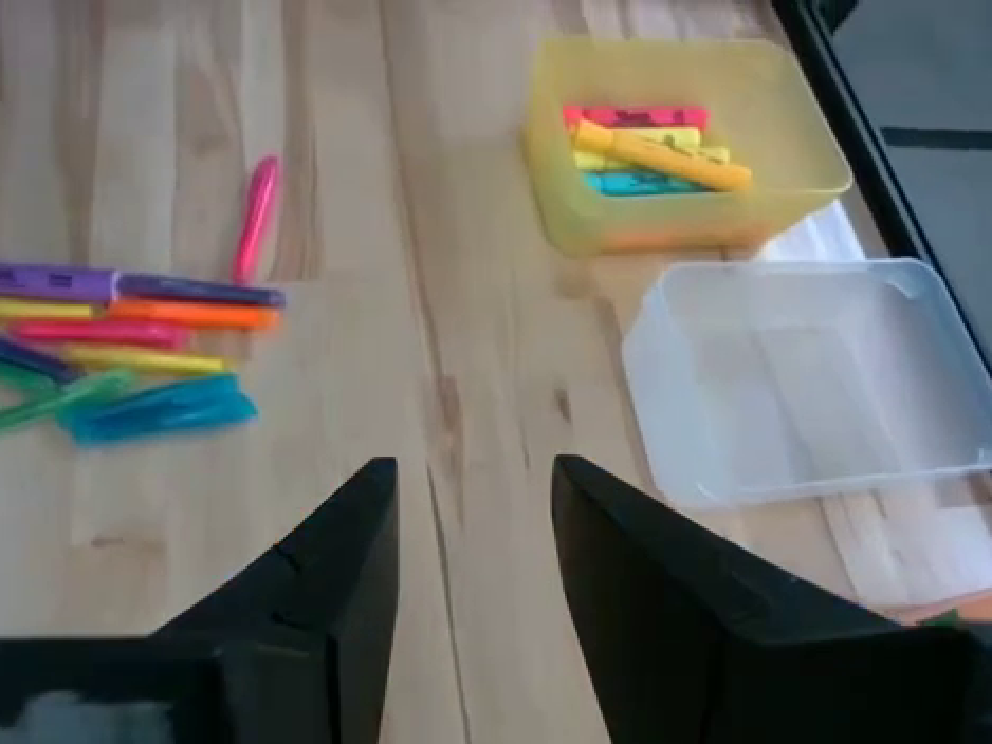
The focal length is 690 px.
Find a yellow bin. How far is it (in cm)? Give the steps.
Location: (735, 77)
Opposite edges: (525, 148), (829, 133)
Size in the image = sqrt((829 - 525)**2 + (148 - 133)**2) = 304 px
Physical size ~ 19.4 cm
Distance from the camera = focal length * physical size / size in the image = 690 * 19.4 / 304 = 44.0 cm
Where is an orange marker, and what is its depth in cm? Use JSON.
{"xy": [199, 315], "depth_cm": 37.0}
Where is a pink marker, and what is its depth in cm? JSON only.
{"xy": [265, 182], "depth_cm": 41.3}
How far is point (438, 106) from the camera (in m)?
0.474
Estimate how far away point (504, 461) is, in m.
0.375
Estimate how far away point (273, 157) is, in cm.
42.5
